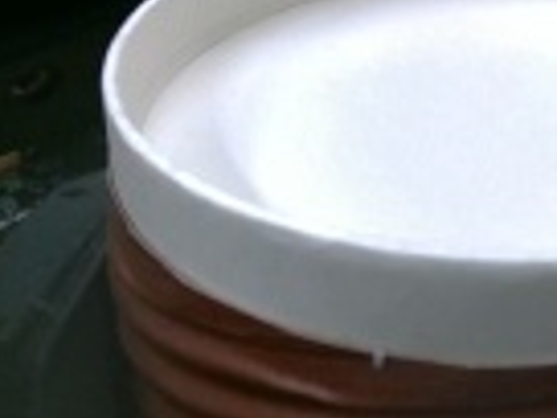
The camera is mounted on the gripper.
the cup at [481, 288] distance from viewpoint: 0.055m
